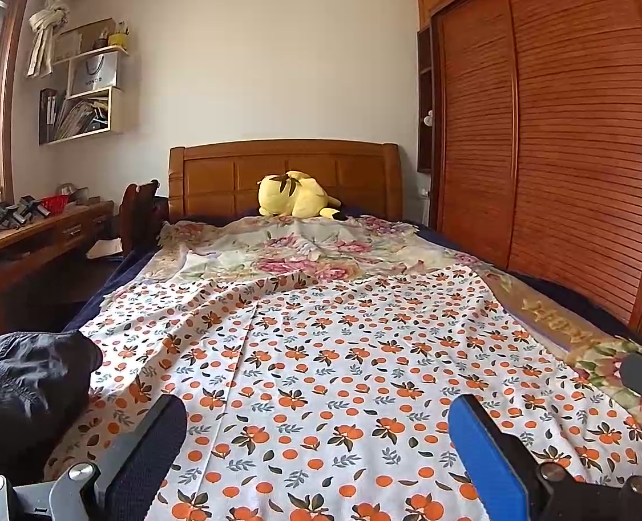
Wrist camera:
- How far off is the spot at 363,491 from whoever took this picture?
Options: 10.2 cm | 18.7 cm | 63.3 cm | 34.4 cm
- 34.4 cm
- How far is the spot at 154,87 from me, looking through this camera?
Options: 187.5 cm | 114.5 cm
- 187.5 cm
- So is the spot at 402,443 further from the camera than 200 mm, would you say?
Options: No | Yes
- Yes
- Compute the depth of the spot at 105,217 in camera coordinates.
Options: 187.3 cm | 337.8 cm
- 187.3 cm
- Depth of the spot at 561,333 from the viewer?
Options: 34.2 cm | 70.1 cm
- 70.1 cm
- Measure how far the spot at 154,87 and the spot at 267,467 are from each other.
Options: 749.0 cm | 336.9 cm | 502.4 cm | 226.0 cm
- 226.0 cm
